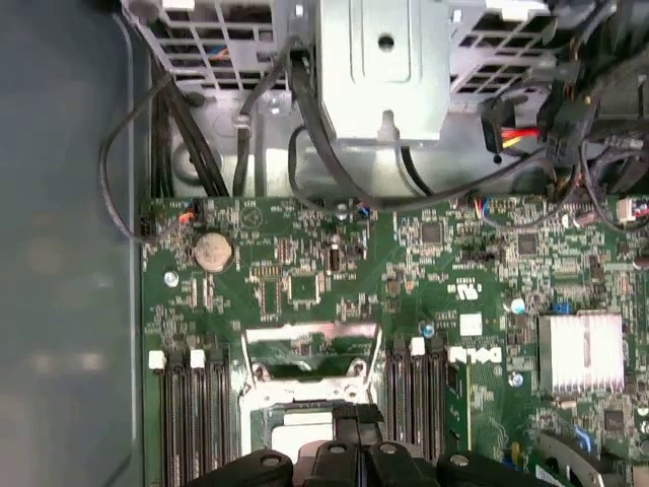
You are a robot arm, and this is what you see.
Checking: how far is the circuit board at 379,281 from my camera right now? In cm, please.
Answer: The camera is 22.8 cm from the circuit board at 379,281.
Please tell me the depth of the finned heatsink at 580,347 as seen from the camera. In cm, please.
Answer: Roughly 22.5 cm.
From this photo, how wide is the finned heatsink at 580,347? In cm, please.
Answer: About 4.6 cm, judging by the image.
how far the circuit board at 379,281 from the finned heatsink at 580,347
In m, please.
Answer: Close to 0.120 m.
